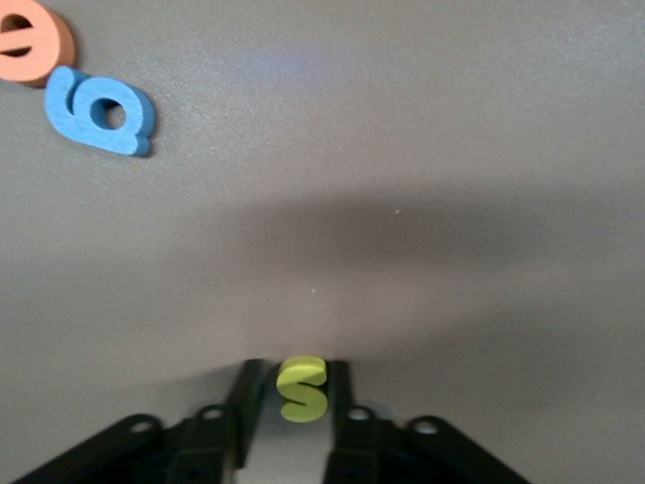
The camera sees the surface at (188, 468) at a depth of 3.5 in.
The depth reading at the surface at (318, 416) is 6.0 in.
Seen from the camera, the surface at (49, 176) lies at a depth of 5.6 in.
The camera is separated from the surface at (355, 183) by 5.7 in.
